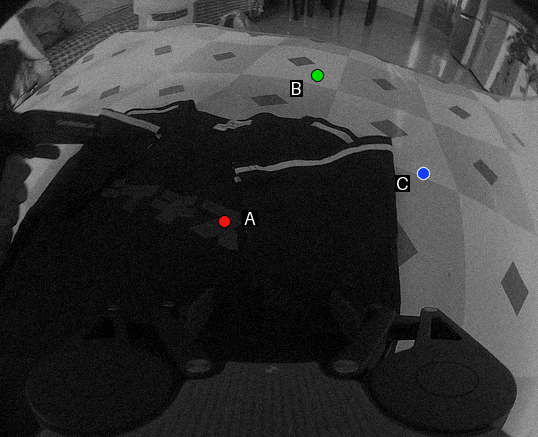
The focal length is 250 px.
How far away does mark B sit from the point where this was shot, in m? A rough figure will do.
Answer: Roughly 0.38 m.
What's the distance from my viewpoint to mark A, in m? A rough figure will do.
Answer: Mark A sits about 0.19 m away.
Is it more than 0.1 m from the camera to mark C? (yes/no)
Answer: Yes
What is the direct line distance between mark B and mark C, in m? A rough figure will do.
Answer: roughly 0.28 m
